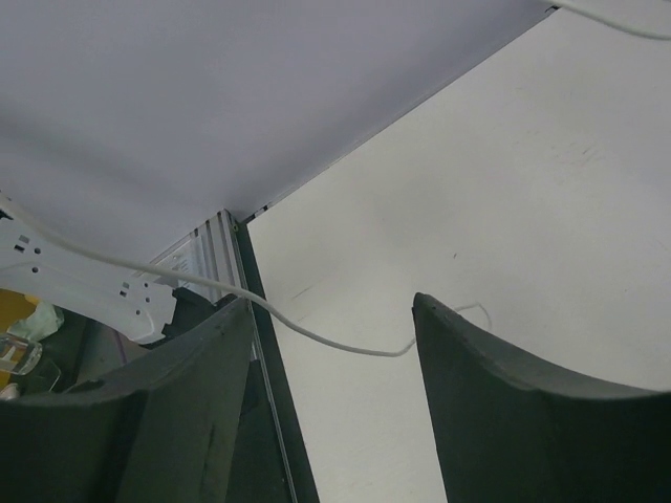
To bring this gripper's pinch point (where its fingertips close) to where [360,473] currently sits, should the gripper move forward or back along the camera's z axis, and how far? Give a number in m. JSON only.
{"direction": "forward", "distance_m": 0.288}

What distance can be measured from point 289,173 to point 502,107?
15.43 inches

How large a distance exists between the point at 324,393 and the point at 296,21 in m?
0.53

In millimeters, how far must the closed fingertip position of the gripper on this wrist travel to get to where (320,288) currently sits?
444

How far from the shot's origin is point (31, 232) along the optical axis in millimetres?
378

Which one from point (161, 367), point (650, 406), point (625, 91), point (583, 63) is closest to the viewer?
point (650, 406)

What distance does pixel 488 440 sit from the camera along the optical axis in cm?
8.1

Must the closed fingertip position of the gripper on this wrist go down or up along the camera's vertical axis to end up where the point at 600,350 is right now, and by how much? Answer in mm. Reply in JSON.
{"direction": "down", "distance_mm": 72}

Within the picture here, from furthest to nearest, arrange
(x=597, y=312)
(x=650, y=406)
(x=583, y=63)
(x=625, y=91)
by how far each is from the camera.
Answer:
1. (x=583, y=63)
2. (x=625, y=91)
3. (x=597, y=312)
4. (x=650, y=406)

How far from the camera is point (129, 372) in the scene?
0.08m

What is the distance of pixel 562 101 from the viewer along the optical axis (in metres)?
0.55

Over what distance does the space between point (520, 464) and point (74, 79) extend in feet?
2.27

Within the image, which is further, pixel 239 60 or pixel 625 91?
pixel 239 60

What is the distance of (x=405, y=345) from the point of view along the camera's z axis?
0.49 metres

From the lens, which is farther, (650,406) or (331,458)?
(331,458)

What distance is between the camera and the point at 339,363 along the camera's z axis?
0.52 m

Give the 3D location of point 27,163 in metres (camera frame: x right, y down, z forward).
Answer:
(-0.475, -0.143, 0.622)

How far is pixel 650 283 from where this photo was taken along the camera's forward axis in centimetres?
39.4

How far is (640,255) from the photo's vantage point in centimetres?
41.0

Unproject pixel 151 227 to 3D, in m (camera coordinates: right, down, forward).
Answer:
(-0.355, -0.056, 0.781)

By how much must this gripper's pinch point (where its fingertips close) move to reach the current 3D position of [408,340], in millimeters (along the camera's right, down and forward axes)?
(87, 81, 338)

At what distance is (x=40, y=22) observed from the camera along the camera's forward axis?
507mm

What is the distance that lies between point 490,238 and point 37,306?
0.91m

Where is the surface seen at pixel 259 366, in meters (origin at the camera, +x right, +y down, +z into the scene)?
(-0.107, 0.151, 0.567)

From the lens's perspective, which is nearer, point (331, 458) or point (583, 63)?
point (331, 458)

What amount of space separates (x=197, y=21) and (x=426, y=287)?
1.562ft

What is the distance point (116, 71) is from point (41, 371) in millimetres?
597
